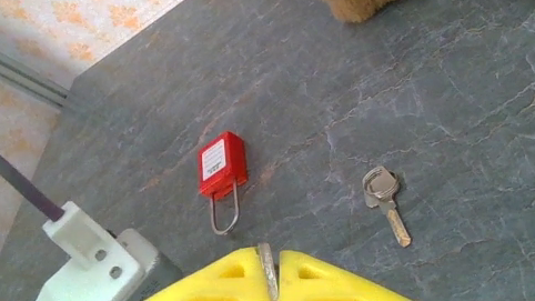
Which side of the red padlock, right or left, should a spoon go if it must sit between the red padlock and the key located at (x=380, y=183) in the picture?
right

Which direction should the red padlock be nudged, left or right, to bring it sideways toward the key located at (x=380, y=183) in the picture?
right

